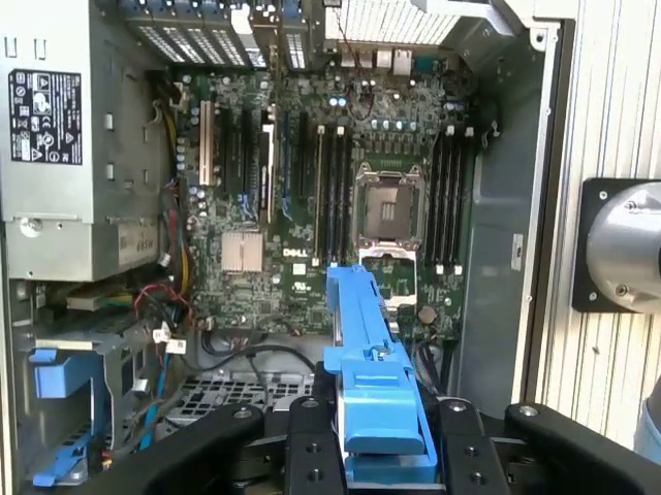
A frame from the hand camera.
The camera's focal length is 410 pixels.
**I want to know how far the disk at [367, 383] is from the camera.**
approximately 11.6cm

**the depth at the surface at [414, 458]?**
approximately 10.0cm

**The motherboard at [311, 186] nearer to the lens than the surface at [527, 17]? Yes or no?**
no

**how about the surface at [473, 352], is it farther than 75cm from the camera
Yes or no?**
no

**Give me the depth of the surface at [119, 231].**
approximately 34.3cm

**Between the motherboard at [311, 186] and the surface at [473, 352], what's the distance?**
approximately 24.9cm

